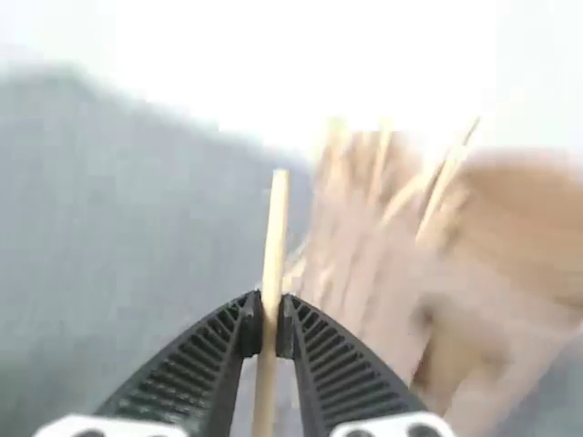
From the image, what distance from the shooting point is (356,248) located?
242 mm

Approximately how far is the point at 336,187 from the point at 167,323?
170mm

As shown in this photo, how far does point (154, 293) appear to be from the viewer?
1.059 feet

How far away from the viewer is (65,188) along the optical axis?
39.9 cm

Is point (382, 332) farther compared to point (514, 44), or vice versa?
point (514, 44)

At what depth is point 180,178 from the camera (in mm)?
425

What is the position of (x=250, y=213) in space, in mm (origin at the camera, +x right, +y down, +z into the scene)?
(-49, -5, 397)

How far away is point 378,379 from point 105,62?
0.664 metres

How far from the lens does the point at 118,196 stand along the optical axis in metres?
0.398

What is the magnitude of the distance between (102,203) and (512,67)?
42.1 cm

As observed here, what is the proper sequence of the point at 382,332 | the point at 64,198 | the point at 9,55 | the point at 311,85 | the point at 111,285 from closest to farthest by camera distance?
the point at 382,332 < the point at 111,285 < the point at 64,198 < the point at 311,85 < the point at 9,55

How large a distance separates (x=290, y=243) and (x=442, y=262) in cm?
19.1

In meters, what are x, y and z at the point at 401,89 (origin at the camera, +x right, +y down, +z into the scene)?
(0.115, -0.149, 0.475)

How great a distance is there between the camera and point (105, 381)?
0.273m

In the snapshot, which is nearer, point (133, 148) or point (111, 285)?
point (111, 285)

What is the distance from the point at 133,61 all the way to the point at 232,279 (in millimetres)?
418

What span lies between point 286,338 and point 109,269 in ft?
0.883

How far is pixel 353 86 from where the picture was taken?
49.5cm

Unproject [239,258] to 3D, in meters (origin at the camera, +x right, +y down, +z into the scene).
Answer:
(-0.054, 0.034, 0.356)

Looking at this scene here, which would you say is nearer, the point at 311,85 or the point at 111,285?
the point at 111,285

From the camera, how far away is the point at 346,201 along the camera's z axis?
23.1 centimetres

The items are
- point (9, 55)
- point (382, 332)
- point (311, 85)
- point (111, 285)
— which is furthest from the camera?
point (9, 55)

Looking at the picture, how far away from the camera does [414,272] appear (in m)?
0.219
